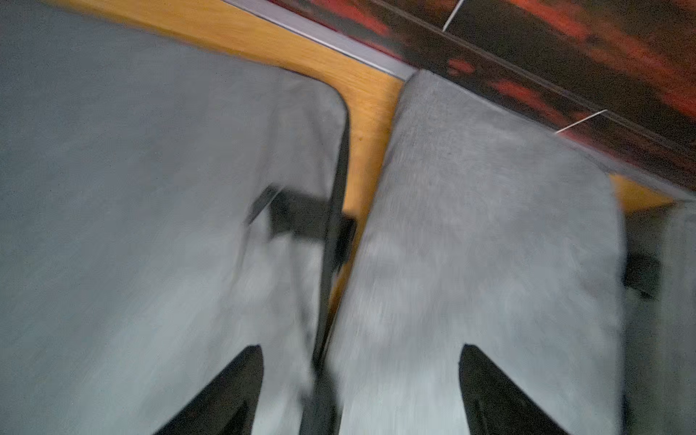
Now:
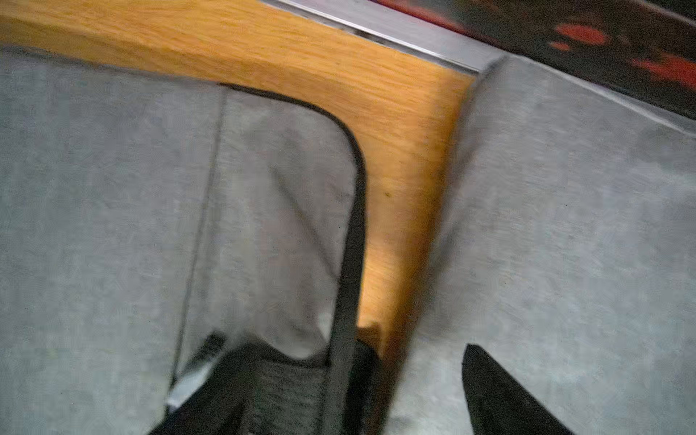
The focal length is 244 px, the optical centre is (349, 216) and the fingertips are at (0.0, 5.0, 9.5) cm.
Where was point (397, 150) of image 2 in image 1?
[365, 116]
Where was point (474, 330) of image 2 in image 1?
[402, 193]
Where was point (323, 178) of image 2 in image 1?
[328, 115]
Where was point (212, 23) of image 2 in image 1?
[263, 39]
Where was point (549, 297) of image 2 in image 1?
[441, 181]
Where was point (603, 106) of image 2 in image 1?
[465, 96]
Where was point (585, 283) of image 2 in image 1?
[459, 177]
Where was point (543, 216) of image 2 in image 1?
[436, 143]
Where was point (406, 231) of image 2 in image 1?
[370, 159]
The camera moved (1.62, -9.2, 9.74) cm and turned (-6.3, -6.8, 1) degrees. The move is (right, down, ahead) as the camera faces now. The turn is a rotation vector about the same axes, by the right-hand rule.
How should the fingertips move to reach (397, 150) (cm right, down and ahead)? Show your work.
Same point in image 1: (365, 116)
Lens distortion: small, but non-square pixels can throw off triangulation
Estimated depth ≈ 15.1 cm
Right of the camera ≈ 3.0 cm
Down from the camera ≈ -3.8 cm
Offset = (right, down, depth) - fingertips = (3.0, -3.8, 15.1) - (0.0, 5.0, 9.5) = (3.0, -8.8, 5.6) cm
Between the fingers? no
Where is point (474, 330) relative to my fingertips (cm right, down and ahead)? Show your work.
Same point in image 1: (402, 193)
Lens distortion: small
Corrected for the turn = (402, 193) rotated by (6.3, 6.8, -1) degrees = (434, 163)
Parallax in y = 163 - 330 = -167 px
Pixels from centre = 163 - 216 = -53 px
Depth = (focal length × move down - pixels from centre × move ahead) / parallax = (244 × (-9.2) - (-53) × 9.74) / (-167) = (-2244.8 - (-516.22)) / (-167) = -1728.58 / (-167) = 10.4 cm
Right of the camera ≈ 5.4 cm
Down from the camera ≈ 4.5 cm
Offset = (right, down, depth) - fingertips = (5.4, 4.5, 10.4) - (0.0, 5.0, 9.5) = (5.4, -0.5, 0.9) cm
Between the fingers? no
